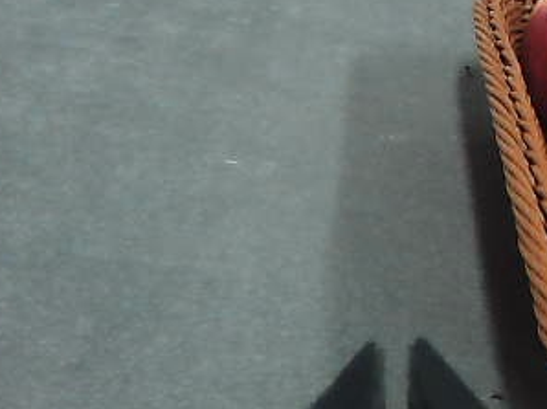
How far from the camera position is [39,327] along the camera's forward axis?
28.8cm

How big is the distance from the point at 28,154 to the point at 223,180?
0.267ft

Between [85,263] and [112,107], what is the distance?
11.3 cm

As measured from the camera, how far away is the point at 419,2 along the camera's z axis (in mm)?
539

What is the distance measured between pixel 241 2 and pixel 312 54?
3.07 inches

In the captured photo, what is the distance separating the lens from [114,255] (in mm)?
318

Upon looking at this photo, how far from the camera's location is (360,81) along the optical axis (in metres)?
0.442

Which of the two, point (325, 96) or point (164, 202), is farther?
point (325, 96)

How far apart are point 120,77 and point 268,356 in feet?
0.664

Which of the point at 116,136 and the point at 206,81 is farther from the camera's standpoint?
the point at 206,81

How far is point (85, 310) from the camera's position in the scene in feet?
0.968

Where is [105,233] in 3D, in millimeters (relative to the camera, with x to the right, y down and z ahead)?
(-62, 11, 329)

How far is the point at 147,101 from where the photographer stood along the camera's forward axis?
412 millimetres

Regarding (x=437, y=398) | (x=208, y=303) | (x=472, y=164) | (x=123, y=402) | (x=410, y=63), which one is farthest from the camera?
(x=410, y=63)

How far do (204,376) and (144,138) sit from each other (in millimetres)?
144

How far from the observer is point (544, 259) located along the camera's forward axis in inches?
9.10

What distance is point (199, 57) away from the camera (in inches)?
17.83

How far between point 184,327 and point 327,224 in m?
0.078

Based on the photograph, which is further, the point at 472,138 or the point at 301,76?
the point at 301,76

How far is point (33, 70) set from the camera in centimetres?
43.0

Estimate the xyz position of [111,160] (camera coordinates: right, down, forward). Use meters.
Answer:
(-0.068, -0.019, 0.369)

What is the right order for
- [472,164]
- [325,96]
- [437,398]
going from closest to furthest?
[437,398] < [472,164] < [325,96]

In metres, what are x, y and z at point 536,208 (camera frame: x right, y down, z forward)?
(0.081, 0.001, 0.250)
